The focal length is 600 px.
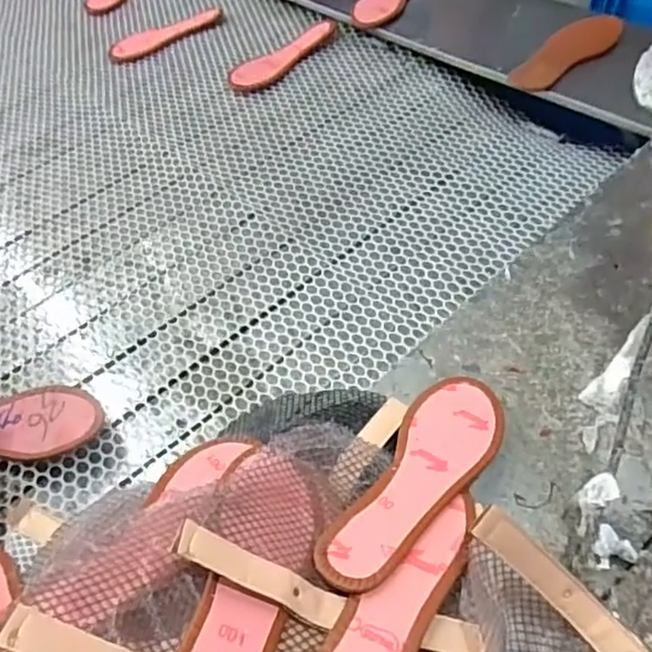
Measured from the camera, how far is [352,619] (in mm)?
389

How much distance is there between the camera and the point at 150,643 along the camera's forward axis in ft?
1.202

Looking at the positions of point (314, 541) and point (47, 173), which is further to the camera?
point (47, 173)

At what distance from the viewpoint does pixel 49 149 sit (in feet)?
3.028

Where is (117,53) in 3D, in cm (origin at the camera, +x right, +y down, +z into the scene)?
(-37.2, -48.6, 107.4)

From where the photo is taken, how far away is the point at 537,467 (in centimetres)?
51.0

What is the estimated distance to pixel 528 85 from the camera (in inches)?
33.79

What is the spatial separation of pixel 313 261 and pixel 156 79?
1.716 feet

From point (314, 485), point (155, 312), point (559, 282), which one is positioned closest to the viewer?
point (314, 485)

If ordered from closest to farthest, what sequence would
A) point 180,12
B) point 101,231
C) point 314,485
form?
point 314,485 < point 101,231 < point 180,12

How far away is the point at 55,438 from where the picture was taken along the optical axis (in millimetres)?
594

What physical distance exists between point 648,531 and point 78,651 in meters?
0.409

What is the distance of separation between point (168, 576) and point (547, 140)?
767 mm

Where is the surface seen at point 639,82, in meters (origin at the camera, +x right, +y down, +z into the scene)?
(0.442, -0.344, 0.851)

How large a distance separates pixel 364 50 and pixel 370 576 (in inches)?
34.66

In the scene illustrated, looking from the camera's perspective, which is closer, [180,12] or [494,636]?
[494,636]

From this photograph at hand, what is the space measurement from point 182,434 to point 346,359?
0.607 feet

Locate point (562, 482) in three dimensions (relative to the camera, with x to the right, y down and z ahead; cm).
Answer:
(19.6, 13.0, 49.8)

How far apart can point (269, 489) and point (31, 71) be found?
0.977 metres

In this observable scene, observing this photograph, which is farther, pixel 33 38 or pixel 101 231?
pixel 33 38

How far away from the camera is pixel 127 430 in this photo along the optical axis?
612 mm

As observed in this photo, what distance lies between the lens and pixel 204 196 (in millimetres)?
817

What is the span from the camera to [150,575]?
15.45 inches
